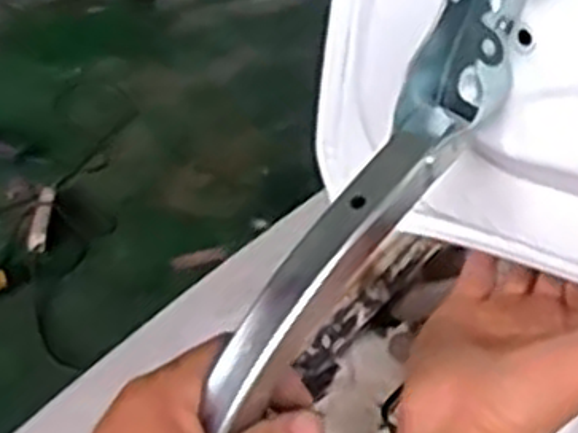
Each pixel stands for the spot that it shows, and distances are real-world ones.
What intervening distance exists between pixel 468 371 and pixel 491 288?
80 millimetres

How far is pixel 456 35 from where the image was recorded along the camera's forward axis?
420 millimetres

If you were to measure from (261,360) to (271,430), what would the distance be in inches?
1.27

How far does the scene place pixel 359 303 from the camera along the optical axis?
0.602 meters

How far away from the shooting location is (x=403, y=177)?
1.362 ft

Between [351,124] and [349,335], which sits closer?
[351,124]

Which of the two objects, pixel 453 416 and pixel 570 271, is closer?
pixel 453 416

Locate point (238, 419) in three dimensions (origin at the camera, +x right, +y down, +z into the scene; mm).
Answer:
(-20, 82, 410)

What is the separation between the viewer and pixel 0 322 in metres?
2.120

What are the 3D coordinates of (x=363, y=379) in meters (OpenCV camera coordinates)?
(0.044, 0.096, 0.587)

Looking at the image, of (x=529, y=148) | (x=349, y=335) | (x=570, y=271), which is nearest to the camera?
(x=529, y=148)

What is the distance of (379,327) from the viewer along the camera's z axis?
0.607 metres

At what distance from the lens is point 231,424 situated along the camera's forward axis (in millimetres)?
407

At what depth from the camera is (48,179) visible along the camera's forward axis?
2.571 m

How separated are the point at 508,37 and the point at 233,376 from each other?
0.176 meters

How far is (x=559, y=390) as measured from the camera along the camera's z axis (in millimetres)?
435

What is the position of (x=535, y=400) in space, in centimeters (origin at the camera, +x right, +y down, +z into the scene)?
(11.0, 8.2, 43.5)

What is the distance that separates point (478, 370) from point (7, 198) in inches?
86.69

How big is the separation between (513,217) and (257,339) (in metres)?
0.162

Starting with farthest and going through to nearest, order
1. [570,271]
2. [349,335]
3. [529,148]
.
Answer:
[349,335] → [570,271] → [529,148]

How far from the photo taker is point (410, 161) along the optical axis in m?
0.418

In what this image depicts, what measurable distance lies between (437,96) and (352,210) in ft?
0.226

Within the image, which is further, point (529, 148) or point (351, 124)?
point (351, 124)
